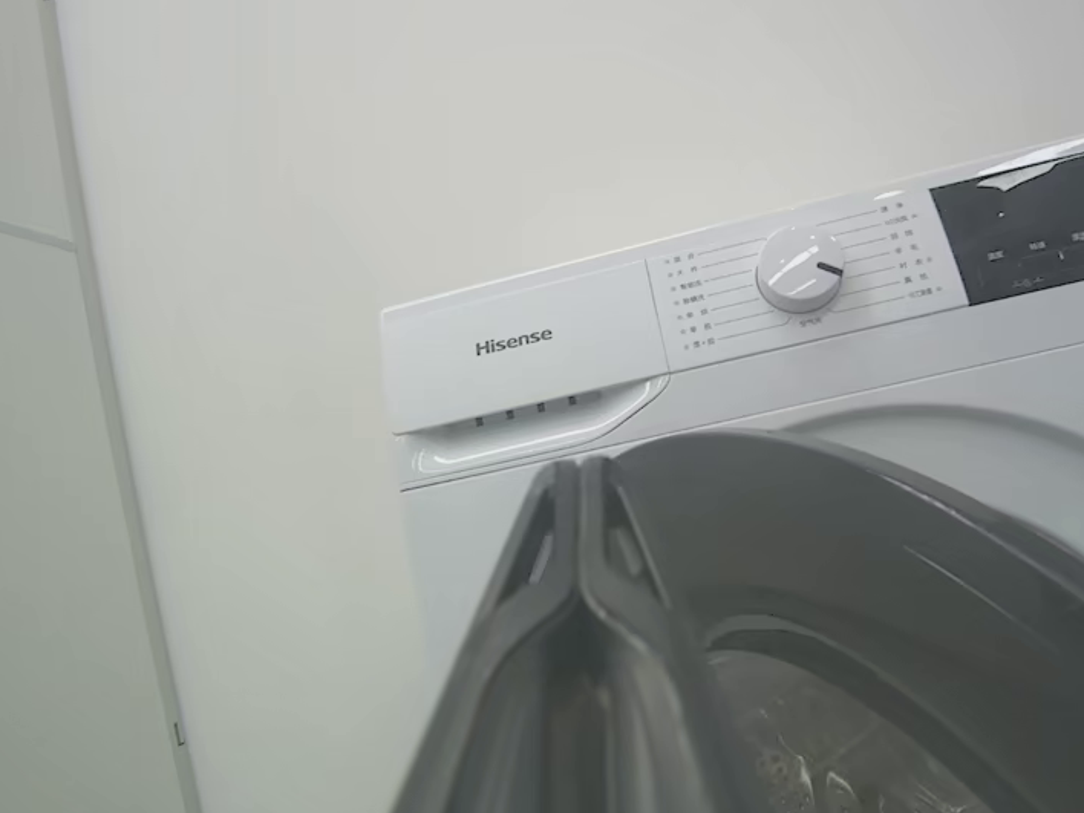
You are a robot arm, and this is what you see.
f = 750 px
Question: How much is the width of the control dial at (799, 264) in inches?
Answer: 2.2in

